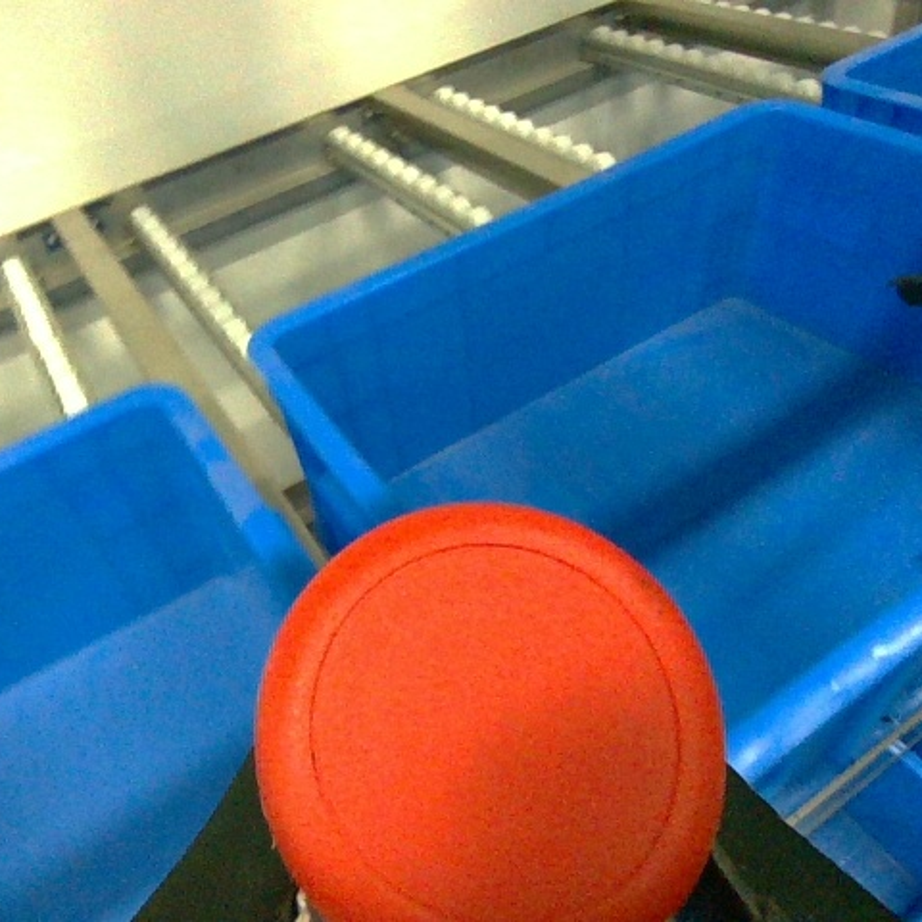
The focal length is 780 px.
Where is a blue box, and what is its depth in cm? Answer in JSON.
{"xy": [675, 356], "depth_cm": 60.5}
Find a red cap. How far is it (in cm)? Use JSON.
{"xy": [492, 734], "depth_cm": 6.0}
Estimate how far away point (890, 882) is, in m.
0.765
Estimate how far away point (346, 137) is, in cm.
102.3
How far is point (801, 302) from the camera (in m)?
0.594
